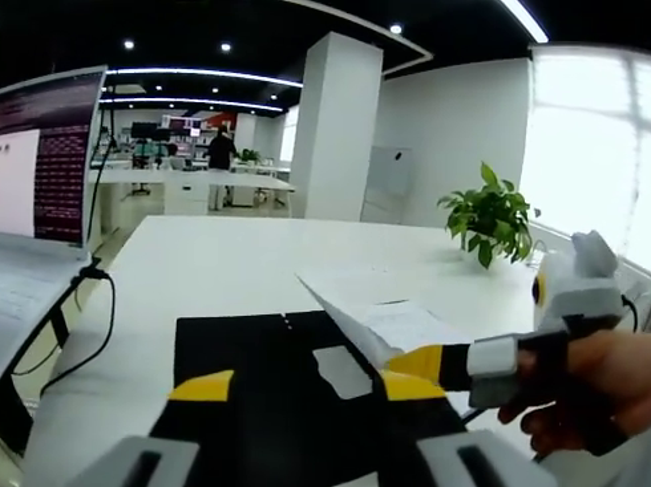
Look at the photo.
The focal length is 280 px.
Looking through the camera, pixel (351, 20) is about 229.2 centimetres away.
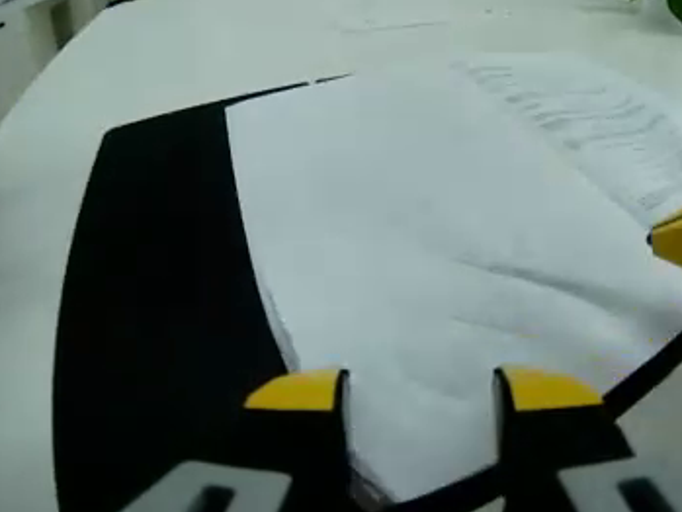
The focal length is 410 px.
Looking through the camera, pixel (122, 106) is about 33.1 centimetres away.
